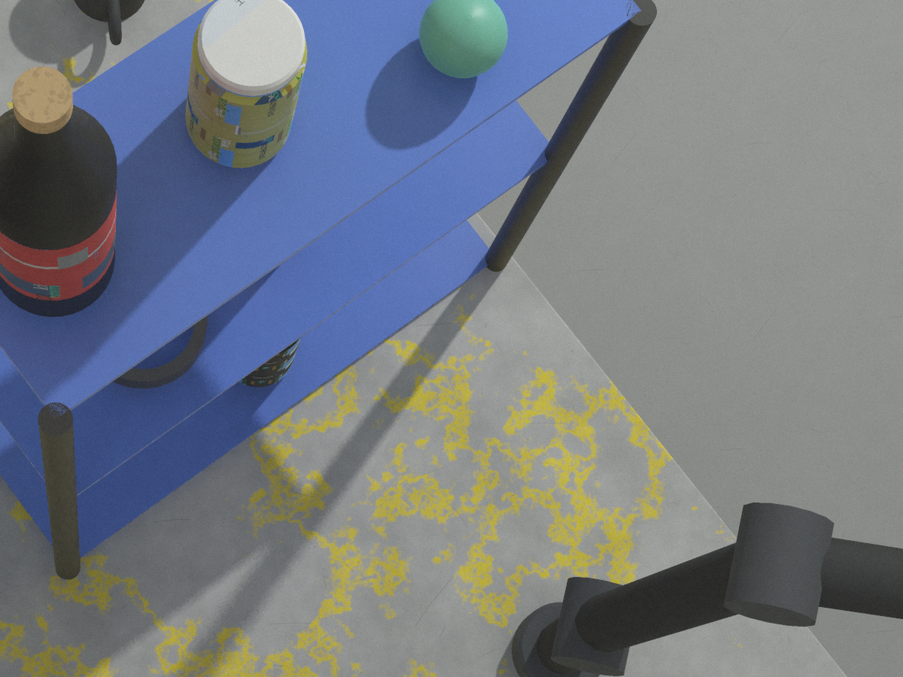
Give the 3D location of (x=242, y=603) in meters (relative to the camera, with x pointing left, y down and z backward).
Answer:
(0.180, 0.228, -2.074)

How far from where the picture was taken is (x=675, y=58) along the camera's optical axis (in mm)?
2920

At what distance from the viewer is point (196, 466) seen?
2.09 meters

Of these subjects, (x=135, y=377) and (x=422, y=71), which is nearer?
(x=422, y=71)

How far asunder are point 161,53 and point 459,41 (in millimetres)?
192

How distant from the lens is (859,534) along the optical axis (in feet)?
9.21

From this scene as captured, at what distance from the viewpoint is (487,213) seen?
2.84 m

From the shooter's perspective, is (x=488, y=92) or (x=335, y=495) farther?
(x=335, y=495)

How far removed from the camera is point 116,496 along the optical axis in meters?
2.08

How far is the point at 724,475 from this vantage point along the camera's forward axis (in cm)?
280.2

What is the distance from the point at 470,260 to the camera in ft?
7.12

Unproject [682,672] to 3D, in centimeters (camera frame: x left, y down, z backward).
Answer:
(-20.2, 29.3, -211.4)

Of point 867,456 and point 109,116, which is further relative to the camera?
point 867,456

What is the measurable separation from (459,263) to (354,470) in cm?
21.2

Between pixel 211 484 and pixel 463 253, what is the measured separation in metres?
0.31

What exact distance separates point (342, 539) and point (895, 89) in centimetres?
116.8

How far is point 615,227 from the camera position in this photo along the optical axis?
2.86 metres
